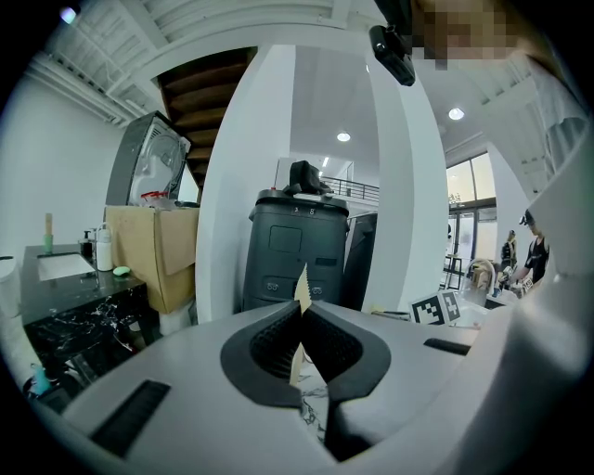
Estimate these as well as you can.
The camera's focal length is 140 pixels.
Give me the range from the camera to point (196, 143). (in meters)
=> 1.533
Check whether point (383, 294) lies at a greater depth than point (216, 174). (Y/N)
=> N
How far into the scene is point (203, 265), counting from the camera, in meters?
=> 0.600
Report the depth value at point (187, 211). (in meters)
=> 0.535
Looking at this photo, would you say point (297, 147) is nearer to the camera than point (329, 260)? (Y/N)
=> N
